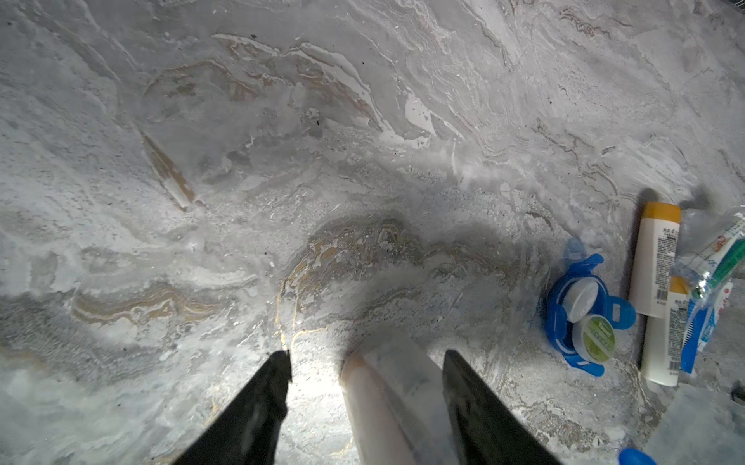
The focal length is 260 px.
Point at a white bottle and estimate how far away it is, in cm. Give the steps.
Position in the image: (655, 243)
Edges: (645, 314), (663, 203)
Size in pixels = sqrt((663 - 645)^2 + (314 - 203)^2) = 112 px
Actual size ≈ 11.8 cm
Distance from the camera = focal length * actual size / size in pixels = 260 * 11.8 / 112 = 27.4 cm
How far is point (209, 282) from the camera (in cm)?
17.7
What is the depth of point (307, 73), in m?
0.19
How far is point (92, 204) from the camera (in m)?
0.16
